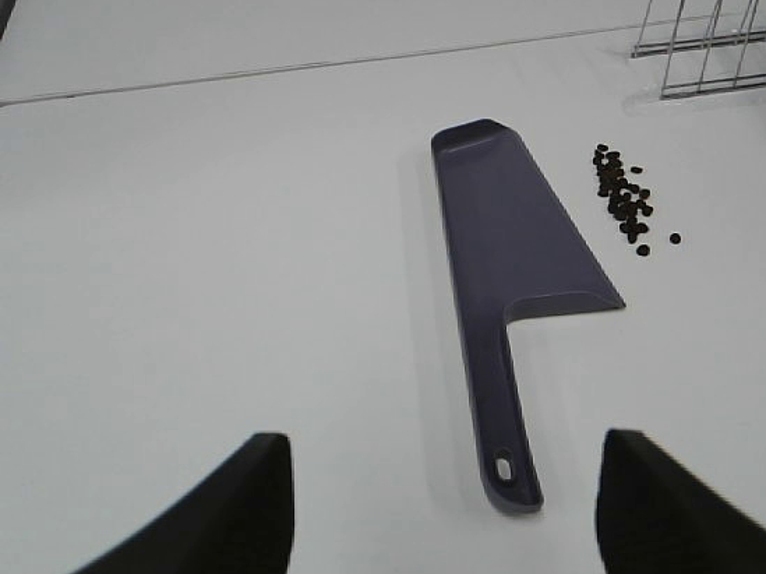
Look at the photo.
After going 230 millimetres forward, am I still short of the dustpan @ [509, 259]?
Yes

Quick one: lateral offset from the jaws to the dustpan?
Right by 53 millimetres

